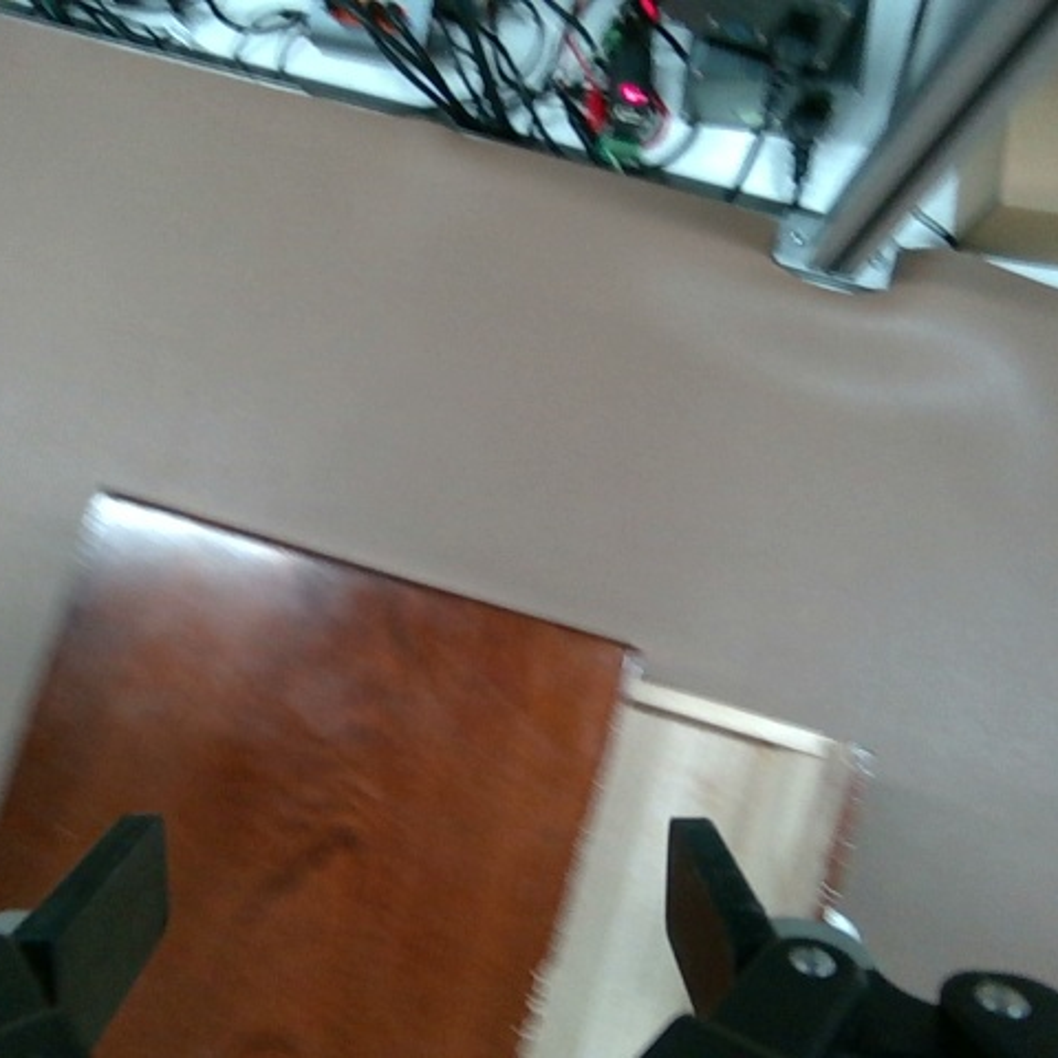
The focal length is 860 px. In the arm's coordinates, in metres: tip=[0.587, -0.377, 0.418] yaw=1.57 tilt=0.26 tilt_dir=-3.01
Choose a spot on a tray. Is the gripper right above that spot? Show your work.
Tray: pixel (331, 805)
Going straight down, the gripper lands at: (465, 764)
Error right in the image ≈ -0.058 m
Error up in the image ≈ -0.017 m
Image right, in the arm's axes = (cos(yaw), sin(yaw)) = (cos(1.57), sin(1.57)) = (0.001, 1.000)
Image up, in the arm's axes = (-sin(yaw), cos(yaw)) = (-1.000, 0.001)
Move = error right * image right + error up * image up = -0.058 * (0.001, 1.000) + (-0.017) * (-1.000, 0.001) = (0.017, -0.058) m
Goal = tip + move = (0.587, -0.377) + (0.017, -0.058) = (0.604, -0.435) m
Distance to move = sqrt(0.017^2 + (-0.058)^2) = 0.060 m
Lined up (within 0.02 m)? 0.060 >= 0.02, so no
